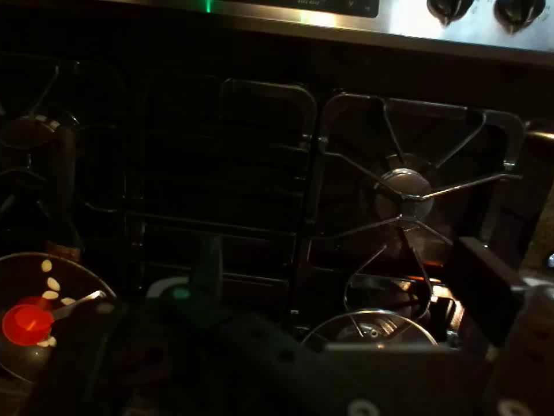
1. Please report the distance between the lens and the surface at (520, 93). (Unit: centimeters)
around 46.9cm
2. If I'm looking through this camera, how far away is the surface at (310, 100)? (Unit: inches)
around 18.8in
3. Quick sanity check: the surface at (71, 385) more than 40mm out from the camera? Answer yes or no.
yes
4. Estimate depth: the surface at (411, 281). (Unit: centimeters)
around 55.4cm
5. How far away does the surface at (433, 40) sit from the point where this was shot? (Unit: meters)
around 0.446m
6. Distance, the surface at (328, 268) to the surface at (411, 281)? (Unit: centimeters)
around 10.7cm
